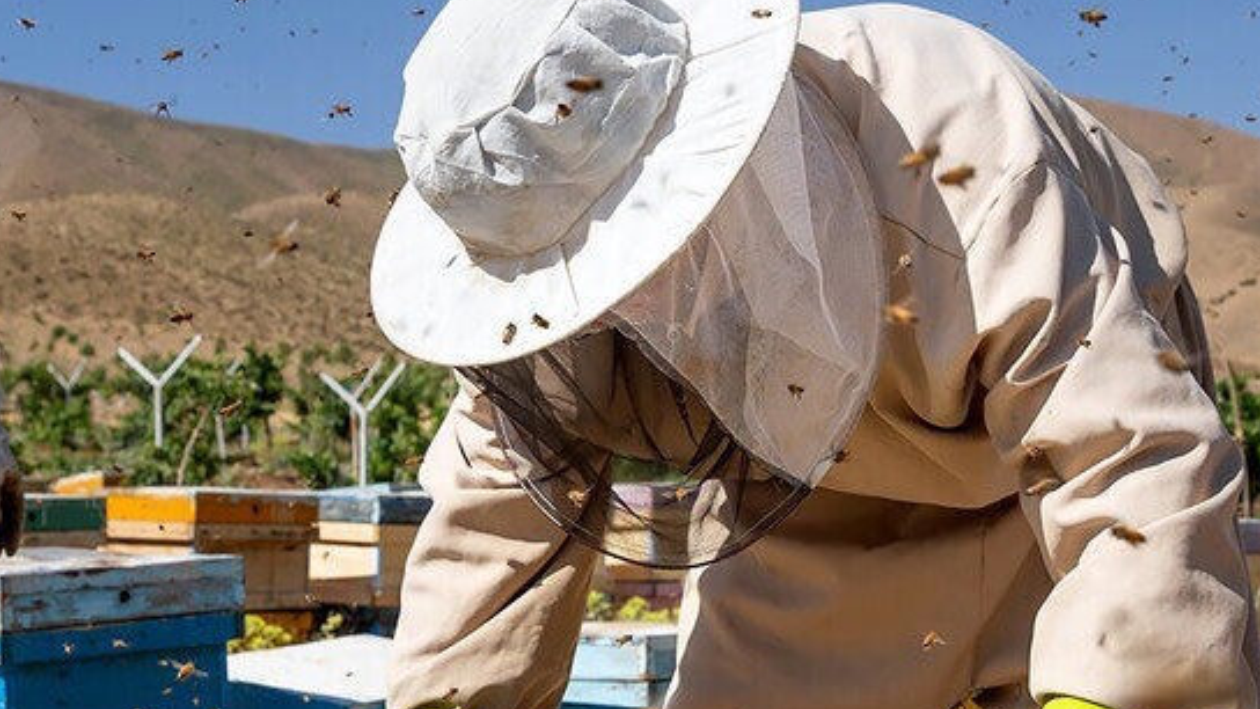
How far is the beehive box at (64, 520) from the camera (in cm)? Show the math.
Edges: (25, 520), (105, 520)
Real size ≈ 35.2 cm
Size in pixels = 105 - 25 = 80 px
Focal length ≈ 1670 px
Depth = focal length * real size / size in pixels = 1670 * 35.2 / 80 = 734.8 cm
